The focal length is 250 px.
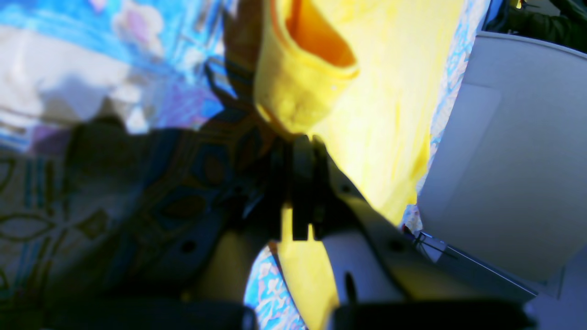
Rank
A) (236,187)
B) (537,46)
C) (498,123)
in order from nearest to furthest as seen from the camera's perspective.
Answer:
(236,187) → (537,46) → (498,123)

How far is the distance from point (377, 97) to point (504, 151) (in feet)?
2.091

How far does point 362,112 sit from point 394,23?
0.232ft

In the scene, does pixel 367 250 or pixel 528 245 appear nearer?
pixel 367 250

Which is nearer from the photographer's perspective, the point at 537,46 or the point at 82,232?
the point at 82,232

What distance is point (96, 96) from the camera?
6.0cm

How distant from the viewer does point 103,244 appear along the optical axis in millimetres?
74

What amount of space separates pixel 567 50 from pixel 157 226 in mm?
717

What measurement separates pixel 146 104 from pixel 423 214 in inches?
42.58

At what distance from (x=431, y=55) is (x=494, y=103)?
0.416 meters

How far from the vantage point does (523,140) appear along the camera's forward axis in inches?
23.85

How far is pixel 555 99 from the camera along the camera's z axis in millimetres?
521

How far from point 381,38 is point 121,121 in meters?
0.180

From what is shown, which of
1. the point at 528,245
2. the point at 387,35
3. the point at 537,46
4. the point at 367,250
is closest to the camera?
the point at 367,250

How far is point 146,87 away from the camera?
2.71 inches

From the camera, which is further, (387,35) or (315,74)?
(387,35)

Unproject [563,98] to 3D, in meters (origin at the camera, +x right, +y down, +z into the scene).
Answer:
(0.555, -0.144, 0.512)

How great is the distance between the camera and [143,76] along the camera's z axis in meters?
0.067

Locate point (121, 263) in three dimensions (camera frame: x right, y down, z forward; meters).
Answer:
(-0.057, 0.031, 0.080)

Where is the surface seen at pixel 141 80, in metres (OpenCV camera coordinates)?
(-0.042, -0.023, 0.067)

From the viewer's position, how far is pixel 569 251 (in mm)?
693

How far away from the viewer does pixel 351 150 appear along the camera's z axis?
0.217 m

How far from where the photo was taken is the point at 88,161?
6.4 centimetres
